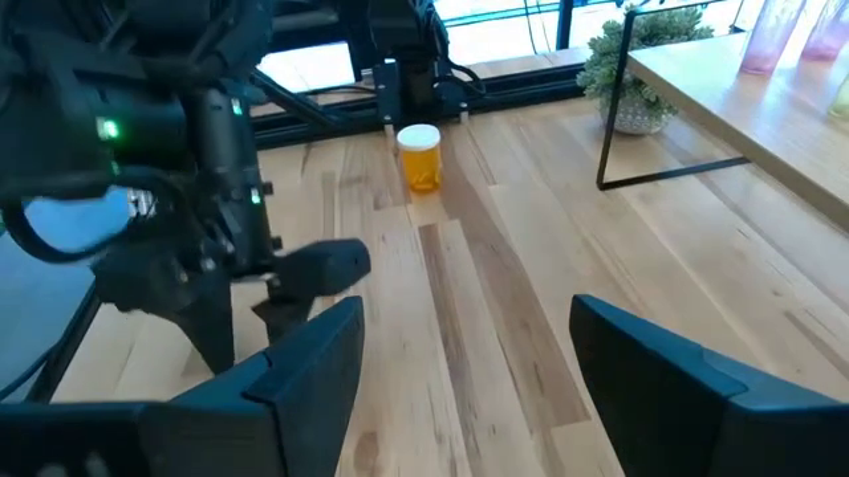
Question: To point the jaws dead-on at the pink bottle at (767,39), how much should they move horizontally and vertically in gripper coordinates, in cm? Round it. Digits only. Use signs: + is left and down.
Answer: -23, -8

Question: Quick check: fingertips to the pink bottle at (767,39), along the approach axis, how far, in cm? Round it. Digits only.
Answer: 24

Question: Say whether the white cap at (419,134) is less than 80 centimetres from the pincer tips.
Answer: yes

